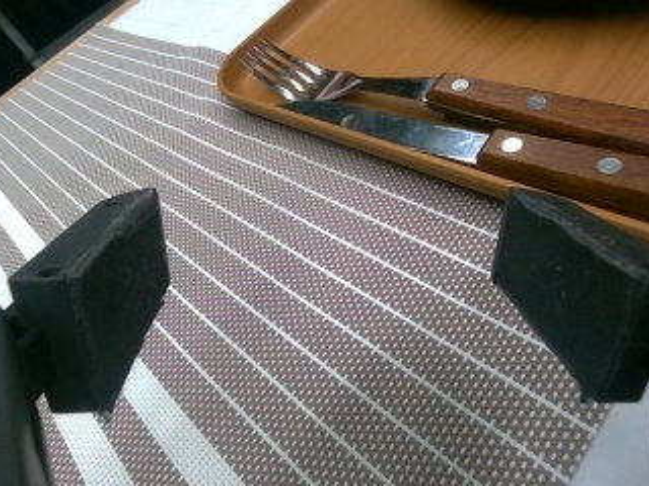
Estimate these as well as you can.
From the surface at [430, 371] to the surface at [384, 65] it is 5.5 inches.
The camera sees the surface at [339, 420] at a depth of 4.7 inches.
The surface at [317, 179] sits 7.0 inches from the camera.
The surface at [368, 31] has a depth from the camera of 8.8 inches.
Along the camera's viewing axis, the surface at [384, 65] is 7.9 inches out.
